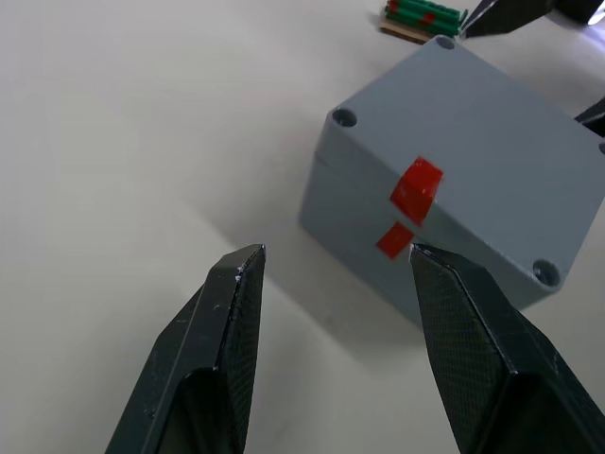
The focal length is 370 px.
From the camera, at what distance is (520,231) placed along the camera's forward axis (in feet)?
0.330

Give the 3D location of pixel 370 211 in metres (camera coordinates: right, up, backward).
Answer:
(0.021, 0.005, -0.118)

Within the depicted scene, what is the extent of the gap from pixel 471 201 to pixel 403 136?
0.027 meters

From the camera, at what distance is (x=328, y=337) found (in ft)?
0.430

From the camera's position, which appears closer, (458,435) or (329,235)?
(458,435)

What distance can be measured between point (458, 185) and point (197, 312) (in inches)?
3.09

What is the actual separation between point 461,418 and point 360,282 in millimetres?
79

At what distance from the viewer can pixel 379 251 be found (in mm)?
126

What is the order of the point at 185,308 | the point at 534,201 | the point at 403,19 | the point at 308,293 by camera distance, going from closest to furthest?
the point at 185,308
the point at 534,201
the point at 308,293
the point at 403,19

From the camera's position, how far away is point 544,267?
9.8 centimetres

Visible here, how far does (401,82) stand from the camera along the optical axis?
0.405 ft

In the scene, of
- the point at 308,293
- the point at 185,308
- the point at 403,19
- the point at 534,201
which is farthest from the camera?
the point at 403,19

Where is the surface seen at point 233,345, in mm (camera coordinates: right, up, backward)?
(-12, -20, -61)

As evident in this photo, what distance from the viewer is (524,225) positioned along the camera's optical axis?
4.02 inches

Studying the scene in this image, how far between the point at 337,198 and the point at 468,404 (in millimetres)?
75

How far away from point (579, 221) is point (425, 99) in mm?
59

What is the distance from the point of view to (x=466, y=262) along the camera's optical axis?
7.9 cm

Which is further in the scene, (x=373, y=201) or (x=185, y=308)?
(x=373, y=201)

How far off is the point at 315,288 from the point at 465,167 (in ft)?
0.222

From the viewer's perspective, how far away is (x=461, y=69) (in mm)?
135

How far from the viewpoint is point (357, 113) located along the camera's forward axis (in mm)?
111

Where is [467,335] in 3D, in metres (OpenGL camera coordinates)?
(0.029, -0.019, -0.065)
